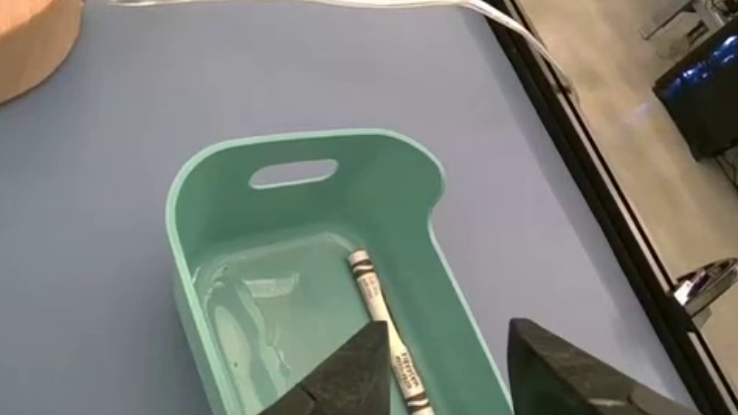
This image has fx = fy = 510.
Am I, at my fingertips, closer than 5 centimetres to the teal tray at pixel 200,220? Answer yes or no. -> no
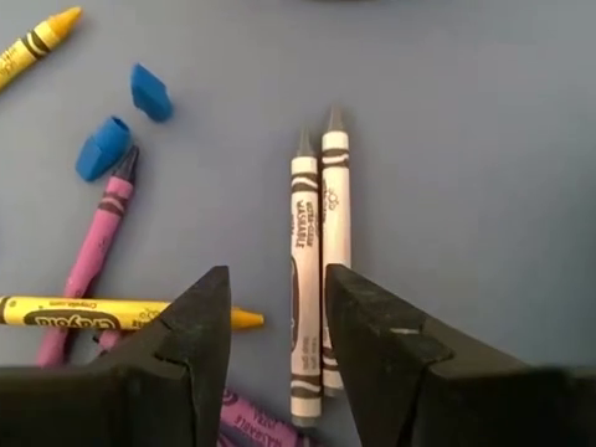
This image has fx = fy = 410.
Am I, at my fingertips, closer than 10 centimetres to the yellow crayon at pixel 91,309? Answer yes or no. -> yes
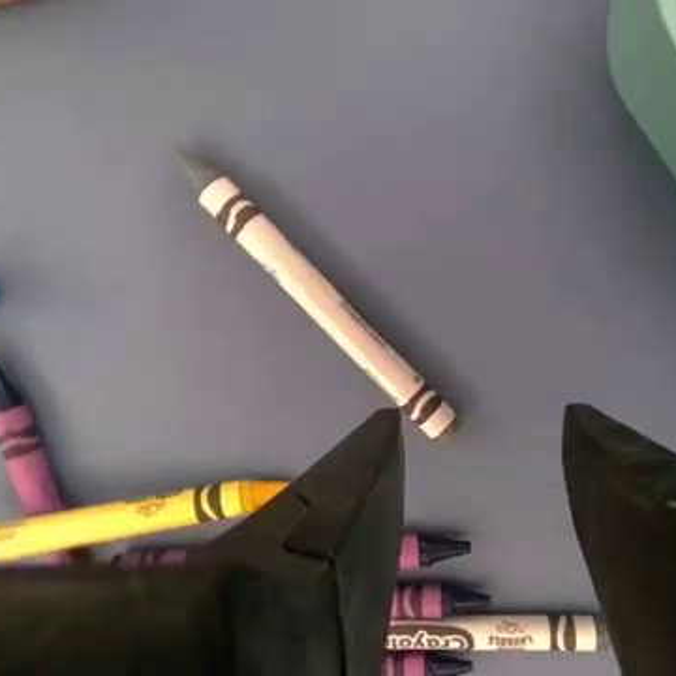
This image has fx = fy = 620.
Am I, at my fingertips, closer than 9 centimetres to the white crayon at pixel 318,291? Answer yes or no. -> yes
